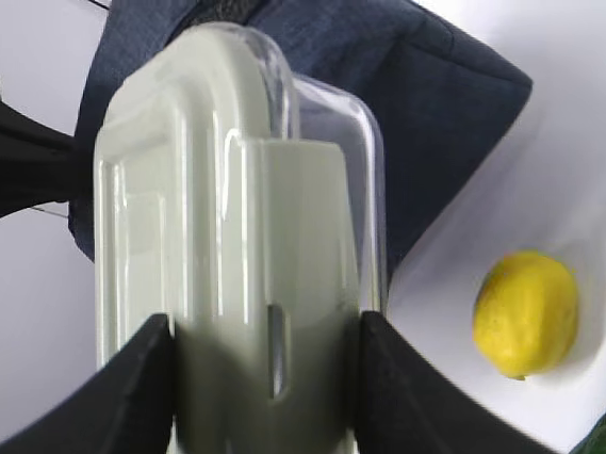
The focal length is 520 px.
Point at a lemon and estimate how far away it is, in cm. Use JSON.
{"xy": [526, 304], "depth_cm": 27.5}
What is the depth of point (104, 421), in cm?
7.6
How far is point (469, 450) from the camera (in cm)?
6.9
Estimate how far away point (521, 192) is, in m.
0.340
